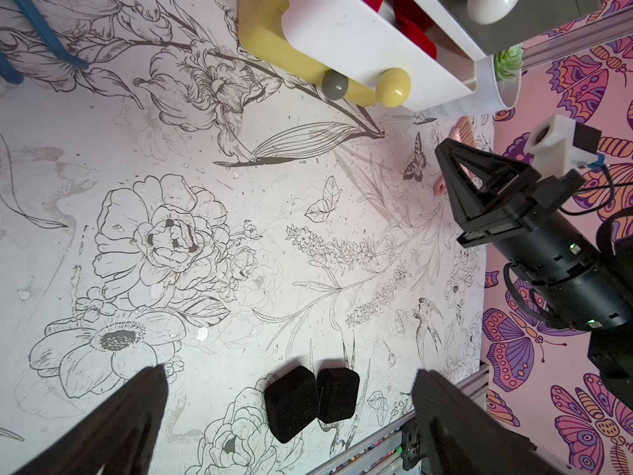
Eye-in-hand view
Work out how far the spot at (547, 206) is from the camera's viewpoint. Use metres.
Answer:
0.23m
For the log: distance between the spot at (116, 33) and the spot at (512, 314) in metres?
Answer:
0.88m
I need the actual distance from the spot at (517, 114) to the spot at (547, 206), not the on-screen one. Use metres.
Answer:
0.66m
